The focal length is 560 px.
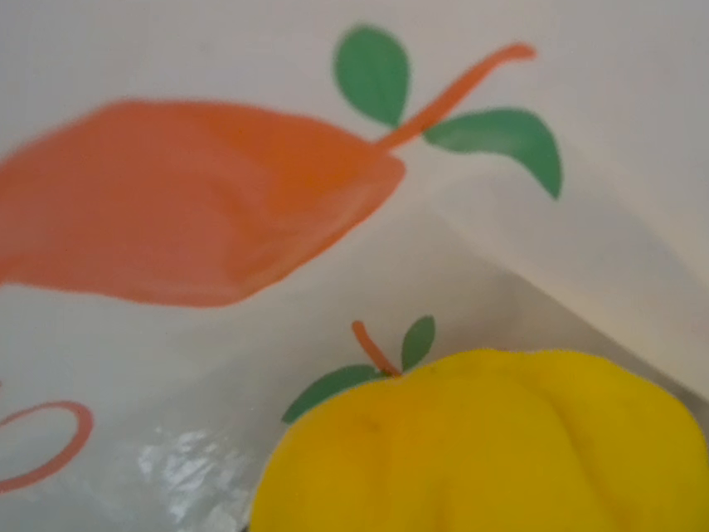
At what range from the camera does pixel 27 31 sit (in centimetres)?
15.0

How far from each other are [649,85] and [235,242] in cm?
10.2

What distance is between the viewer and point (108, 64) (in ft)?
0.48

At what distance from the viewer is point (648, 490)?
6.5 centimetres

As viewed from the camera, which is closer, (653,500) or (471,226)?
(653,500)

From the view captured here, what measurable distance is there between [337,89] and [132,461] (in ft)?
0.28

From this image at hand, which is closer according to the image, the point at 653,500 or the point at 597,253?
the point at 653,500

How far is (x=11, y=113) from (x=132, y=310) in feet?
0.18

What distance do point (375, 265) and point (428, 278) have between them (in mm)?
12

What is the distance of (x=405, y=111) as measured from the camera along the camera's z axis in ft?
0.42

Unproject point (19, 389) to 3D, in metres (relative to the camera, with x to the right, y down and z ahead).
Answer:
(-0.067, 0.023, 0.141)

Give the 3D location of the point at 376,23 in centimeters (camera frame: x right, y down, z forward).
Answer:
(0.6, -5.5, 13.2)

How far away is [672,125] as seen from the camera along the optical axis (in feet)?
0.38

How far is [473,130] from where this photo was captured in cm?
12.5

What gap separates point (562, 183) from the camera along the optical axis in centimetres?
11.9

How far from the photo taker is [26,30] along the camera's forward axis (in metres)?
0.15

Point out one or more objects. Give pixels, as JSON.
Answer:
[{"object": "yellow fruit", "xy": [494, 473]}]

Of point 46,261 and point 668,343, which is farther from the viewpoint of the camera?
point 46,261
